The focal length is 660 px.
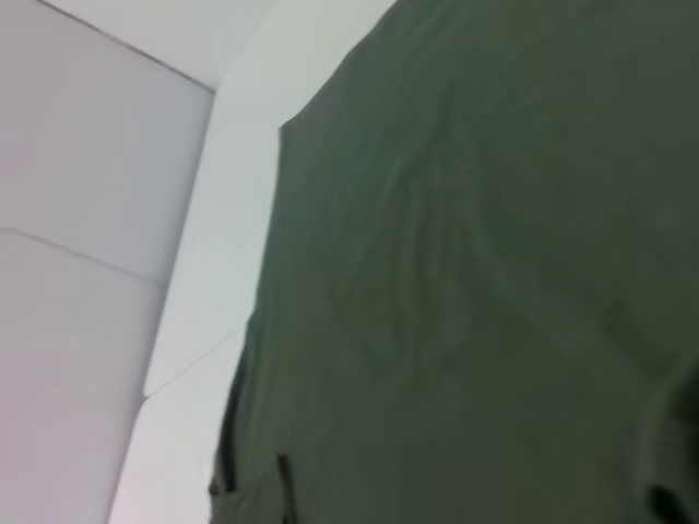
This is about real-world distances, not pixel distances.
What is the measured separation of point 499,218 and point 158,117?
0.86 metres

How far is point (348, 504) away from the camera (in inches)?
14.79

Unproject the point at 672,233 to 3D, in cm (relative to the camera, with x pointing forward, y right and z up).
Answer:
(25.8, 12.2, 1.2)

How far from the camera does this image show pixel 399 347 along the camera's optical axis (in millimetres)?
389

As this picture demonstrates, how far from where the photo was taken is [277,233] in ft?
2.10

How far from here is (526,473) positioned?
0.903ft

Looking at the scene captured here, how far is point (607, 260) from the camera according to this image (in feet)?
0.92

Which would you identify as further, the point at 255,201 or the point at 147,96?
the point at 147,96

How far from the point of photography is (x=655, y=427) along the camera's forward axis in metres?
0.23

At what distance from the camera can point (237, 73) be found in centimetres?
107.8

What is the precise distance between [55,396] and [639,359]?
2.491 ft

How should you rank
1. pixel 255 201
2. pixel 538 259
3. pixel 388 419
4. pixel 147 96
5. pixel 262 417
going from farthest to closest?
pixel 147 96 > pixel 255 201 > pixel 262 417 > pixel 388 419 > pixel 538 259

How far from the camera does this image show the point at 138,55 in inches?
43.49

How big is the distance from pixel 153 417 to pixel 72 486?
0.418 ft

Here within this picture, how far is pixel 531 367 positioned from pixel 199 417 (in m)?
0.45

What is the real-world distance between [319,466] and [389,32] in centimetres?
37.0

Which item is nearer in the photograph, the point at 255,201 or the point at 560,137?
the point at 560,137

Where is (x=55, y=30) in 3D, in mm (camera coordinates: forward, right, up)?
(1031, -465, 361)

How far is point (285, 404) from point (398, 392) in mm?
142

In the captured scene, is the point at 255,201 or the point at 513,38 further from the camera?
the point at 255,201

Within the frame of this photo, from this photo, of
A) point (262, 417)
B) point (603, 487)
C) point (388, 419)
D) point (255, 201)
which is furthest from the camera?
point (255, 201)

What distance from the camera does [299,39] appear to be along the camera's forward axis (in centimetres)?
83.8

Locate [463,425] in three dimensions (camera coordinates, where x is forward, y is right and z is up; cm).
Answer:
(31.8, 5.2, -7.8)
